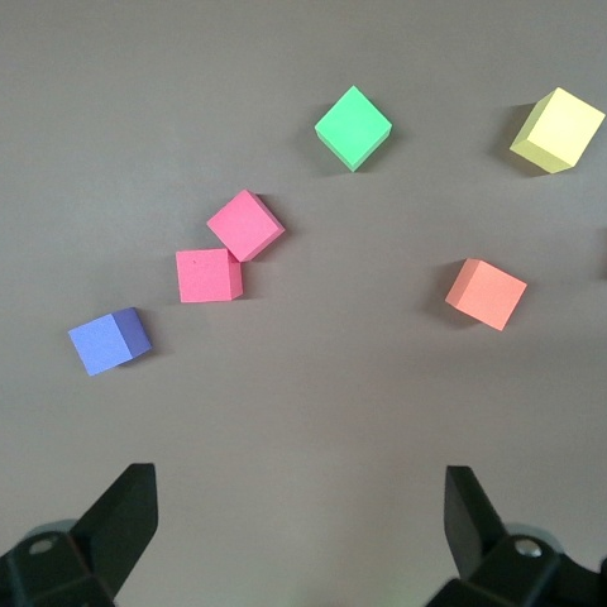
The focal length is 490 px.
If I exchange the positions of the pink block at [244, 224] and the orange block at [486, 291], which way does the orange block at [486, 291] travel in this photo, right or left?
1) left
2) right
Answer:
1)
Pick the item nearer the photo's right edge: the orange block at [486, 291] or the pink block at [244, 224]?
1) the orange block
2) the pink block
Answer:
1)
